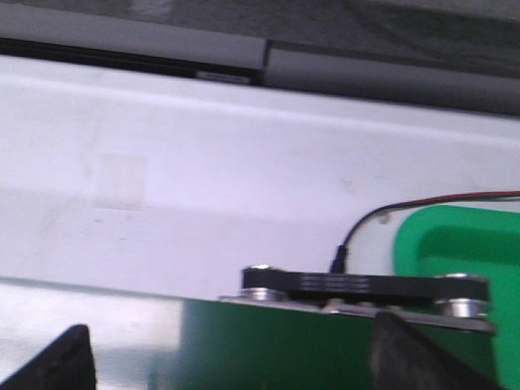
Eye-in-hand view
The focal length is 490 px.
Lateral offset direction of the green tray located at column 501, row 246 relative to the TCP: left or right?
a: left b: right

b

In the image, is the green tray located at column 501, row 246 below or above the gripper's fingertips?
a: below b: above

b

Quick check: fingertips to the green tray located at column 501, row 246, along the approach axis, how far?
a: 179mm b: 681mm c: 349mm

a

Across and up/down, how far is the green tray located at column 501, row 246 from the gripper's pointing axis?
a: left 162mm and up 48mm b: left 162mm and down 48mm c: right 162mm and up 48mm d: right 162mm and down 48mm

d

